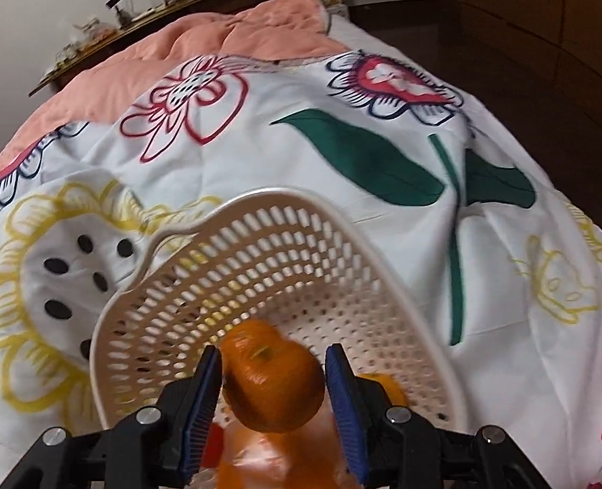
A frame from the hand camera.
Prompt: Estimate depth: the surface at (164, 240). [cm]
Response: It's roughly 16.5 centimetres from the lens.

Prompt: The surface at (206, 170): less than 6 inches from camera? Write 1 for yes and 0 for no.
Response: 0

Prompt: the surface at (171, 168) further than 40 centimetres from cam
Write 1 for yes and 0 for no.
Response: 0

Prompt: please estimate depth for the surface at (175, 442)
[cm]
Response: The camera is 6.5 centimetres from the surface at (175, 442).

